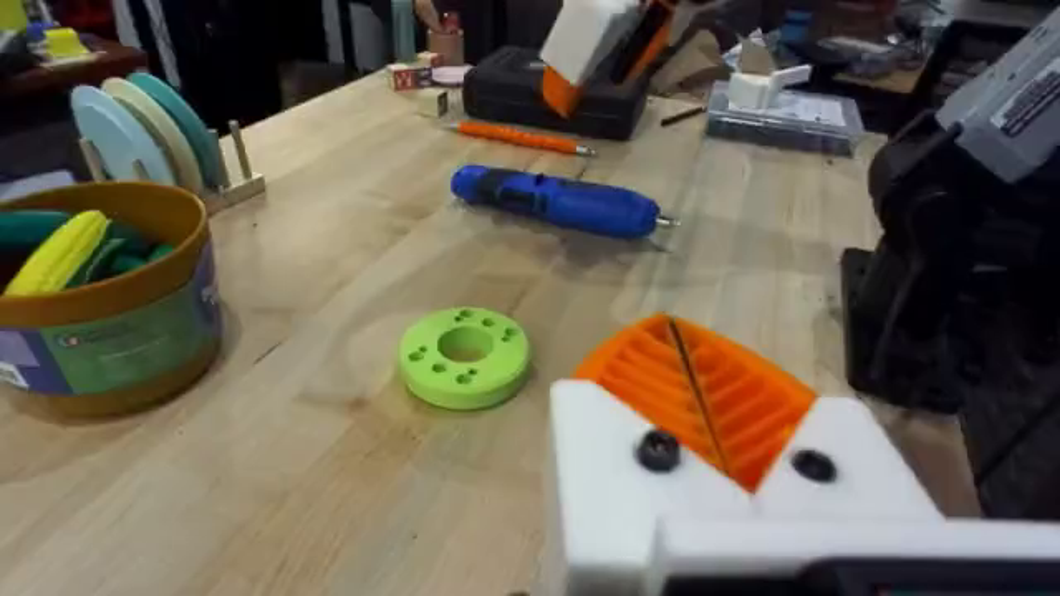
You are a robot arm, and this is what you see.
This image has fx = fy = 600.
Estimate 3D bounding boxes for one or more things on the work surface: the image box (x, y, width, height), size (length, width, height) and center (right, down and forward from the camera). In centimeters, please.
1. green plastic ring: [399, 306, 131, 105], [8.5, 8.3, 2.1], [-4.4, 4.4, 40.6] cm

